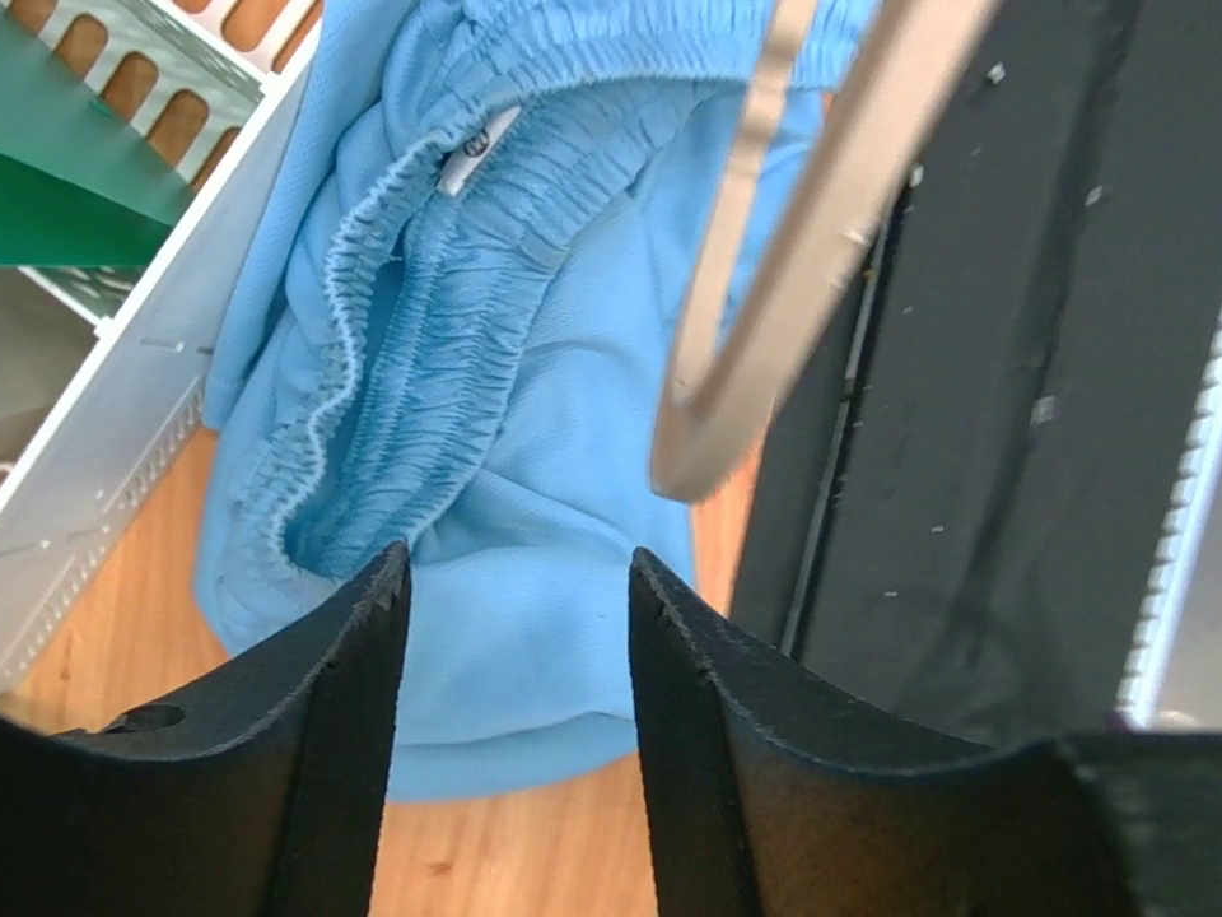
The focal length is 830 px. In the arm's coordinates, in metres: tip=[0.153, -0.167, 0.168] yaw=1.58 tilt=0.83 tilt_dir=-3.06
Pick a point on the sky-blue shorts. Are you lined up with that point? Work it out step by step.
Sky-blue shorts: at (502, 441)
Where the gripper would land if it went straight down: (554, 505)
Offset right in the picture ≈ -0.019 m
Offset up in the picture ≈ 0.021 m
Picture right, in the arm's axes = (cos(yaw), sin(yaw)) = (cos(1.58), sin(1.58)) = (-0.009, 1.000)
Picture up, in the arm's axes = (-sin(yaw), cos(yaw)) = (-1.000, -0.009)
Move = offset right * picture right + offset up * picture up = -0.019 * (-0.009, 1.000) + 0.021 * (-1.000, -0.009) = (-0.021, -0.019) m
Goal = tip + move = (0.153, -0.167) + (-0.021, -0.019) = (0.132, -0.186) m
Length of the move = sqrt((-0.021)^2 + (-0.019)^2) = 0.028 m
Lined up (within 0.02 m)? 0.028 >= 0.02, so no
